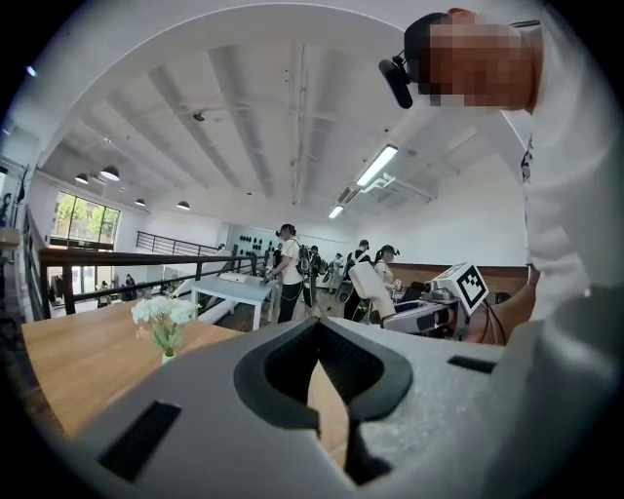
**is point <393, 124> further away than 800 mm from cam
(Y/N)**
Y

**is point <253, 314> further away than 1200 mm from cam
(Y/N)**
Y

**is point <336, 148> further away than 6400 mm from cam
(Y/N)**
N

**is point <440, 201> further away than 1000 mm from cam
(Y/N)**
Y

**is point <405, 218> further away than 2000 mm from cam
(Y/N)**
Y

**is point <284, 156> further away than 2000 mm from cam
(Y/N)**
Y

